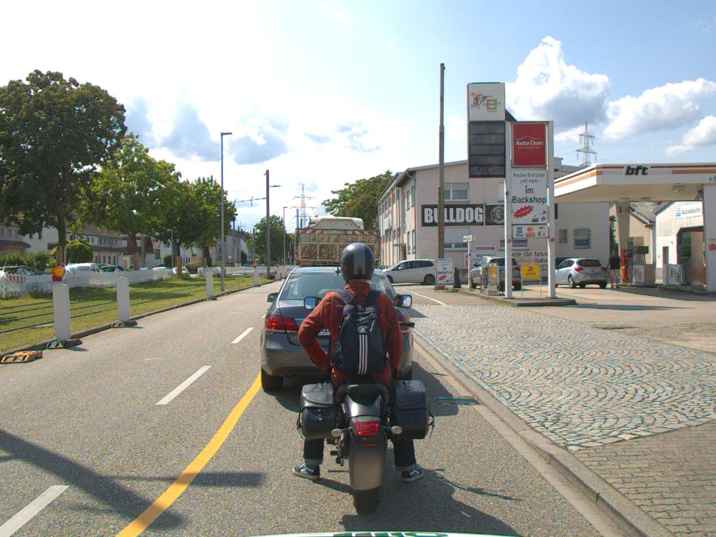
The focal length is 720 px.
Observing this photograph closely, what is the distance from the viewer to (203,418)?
23.8 ft

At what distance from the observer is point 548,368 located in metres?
10.2

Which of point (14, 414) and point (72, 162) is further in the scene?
point (72, 162)

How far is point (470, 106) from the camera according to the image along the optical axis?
2549cm

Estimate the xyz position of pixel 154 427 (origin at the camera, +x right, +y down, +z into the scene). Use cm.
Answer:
(-192, 143, 681)

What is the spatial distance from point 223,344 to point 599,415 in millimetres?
8146

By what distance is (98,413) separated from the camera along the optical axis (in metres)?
7.54

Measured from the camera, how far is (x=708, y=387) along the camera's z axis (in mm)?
8227

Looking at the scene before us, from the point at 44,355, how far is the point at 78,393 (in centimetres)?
437

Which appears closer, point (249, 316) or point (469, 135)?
point (249, 316)

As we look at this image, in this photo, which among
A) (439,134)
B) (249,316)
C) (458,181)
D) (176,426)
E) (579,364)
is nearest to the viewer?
(176,426)

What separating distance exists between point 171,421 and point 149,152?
190 ft

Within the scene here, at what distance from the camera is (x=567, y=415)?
724 cm

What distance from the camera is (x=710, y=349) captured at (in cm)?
1152

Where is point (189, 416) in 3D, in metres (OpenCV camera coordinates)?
(-1.71, 1.43, 7.32)

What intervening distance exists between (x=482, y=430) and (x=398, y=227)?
2237 inches

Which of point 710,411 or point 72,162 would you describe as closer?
point 710,411

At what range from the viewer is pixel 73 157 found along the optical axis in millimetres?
38046

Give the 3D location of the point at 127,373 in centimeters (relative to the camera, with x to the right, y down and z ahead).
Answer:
(-334, 146, 1047)

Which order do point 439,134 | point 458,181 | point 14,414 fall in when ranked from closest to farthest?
point 14,414, point 439,134, point 458,181

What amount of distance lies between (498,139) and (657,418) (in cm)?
1968

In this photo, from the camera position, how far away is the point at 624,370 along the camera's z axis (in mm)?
9662

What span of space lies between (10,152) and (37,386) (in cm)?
3338
